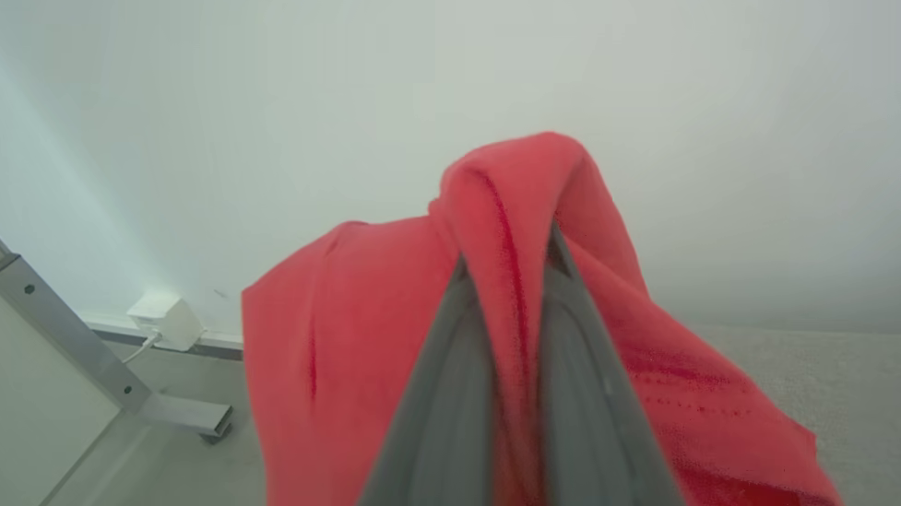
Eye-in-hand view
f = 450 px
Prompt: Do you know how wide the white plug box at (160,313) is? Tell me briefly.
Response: Maybe 12.5 centimetres.

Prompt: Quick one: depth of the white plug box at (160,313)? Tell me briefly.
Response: 78.1 centimetres from the camera.

